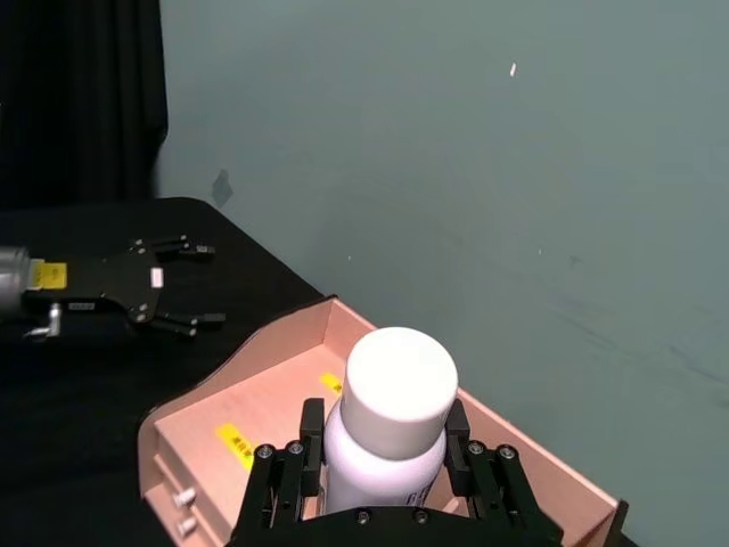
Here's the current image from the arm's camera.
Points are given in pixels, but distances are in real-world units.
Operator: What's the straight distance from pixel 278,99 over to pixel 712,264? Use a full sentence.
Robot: distance from pixel 278,99 to pixel 712,264 is roughly 22.5 in
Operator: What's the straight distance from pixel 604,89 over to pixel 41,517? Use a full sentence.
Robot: distance from pixel 604,89 to pixel 41,517 is roughly 22.0 in
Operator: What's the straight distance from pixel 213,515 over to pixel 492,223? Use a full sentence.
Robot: distance from pixel 213,515 to pixel 492,223 is roughly 14.4 in
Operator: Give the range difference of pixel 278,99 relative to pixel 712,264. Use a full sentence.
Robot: The depth gap between pixel 712,264 and the farther pixel 278,99 is 12.4 in.
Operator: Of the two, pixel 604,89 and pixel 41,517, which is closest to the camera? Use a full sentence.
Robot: Comparing pixel 604,89 and pixel 41,517, the smaller distance from the camera belongs to pixel 41,517.
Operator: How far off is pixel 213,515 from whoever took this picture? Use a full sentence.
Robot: From the lens, pixel 213,515 is about 11.6 in away.
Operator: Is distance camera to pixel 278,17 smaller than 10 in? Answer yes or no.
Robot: no
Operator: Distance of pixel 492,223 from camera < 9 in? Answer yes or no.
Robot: no
